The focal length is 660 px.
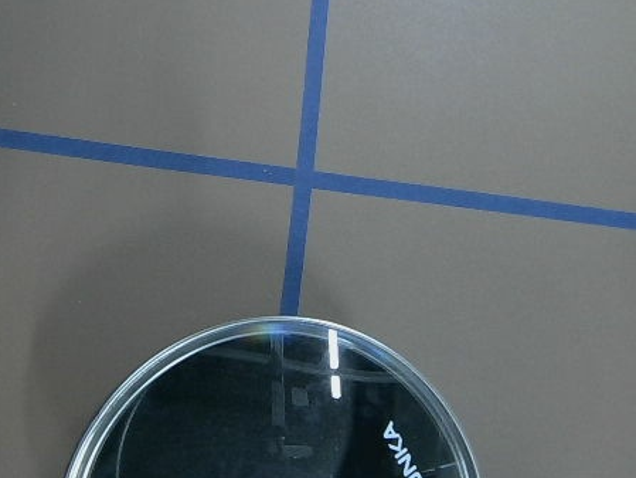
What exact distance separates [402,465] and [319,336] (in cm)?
7.4

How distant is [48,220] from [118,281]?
50 mm

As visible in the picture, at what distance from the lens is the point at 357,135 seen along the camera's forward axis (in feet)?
1.234

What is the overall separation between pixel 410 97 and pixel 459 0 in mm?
67

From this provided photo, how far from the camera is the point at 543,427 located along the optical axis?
1.260 feet

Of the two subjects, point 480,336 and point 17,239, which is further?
point 480,336

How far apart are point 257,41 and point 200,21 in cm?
3.4

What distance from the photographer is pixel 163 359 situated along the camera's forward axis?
0.265 m

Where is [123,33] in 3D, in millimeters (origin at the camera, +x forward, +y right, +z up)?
(358, -108, 115)

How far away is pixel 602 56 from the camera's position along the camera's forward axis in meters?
0.401

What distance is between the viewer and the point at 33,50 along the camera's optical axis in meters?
0.350

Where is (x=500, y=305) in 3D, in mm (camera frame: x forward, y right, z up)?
(384, 104, -38)

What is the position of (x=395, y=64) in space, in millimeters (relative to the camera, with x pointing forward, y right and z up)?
(382, 45, 101)

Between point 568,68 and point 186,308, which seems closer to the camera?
point 186,308

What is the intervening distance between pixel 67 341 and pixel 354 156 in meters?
0.187

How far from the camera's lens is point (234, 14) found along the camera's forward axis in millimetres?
368

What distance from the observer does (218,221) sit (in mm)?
361

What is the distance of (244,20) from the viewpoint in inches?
14.53

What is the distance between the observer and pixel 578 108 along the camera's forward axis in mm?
397

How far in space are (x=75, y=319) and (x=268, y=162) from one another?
134mm

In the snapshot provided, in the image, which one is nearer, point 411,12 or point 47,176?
point 47,176
